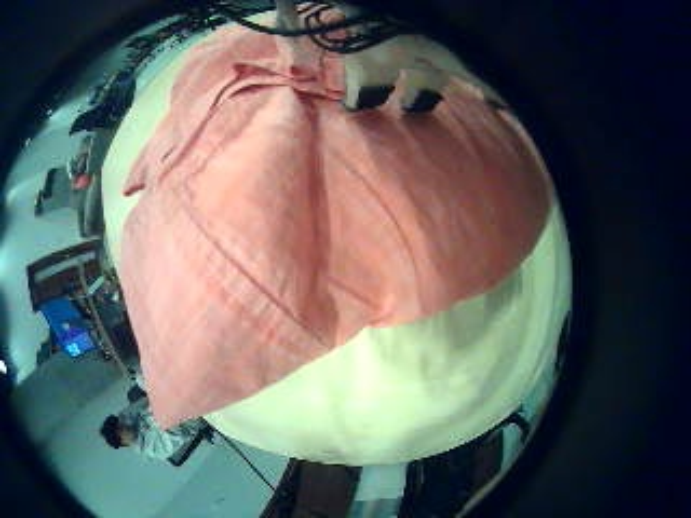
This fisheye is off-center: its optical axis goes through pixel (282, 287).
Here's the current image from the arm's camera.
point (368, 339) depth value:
9.1cm.
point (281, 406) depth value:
15.1cm.
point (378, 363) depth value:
9.3cm.
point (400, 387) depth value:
9.2cm.
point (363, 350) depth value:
9.5cm.
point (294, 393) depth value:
13.4cm.
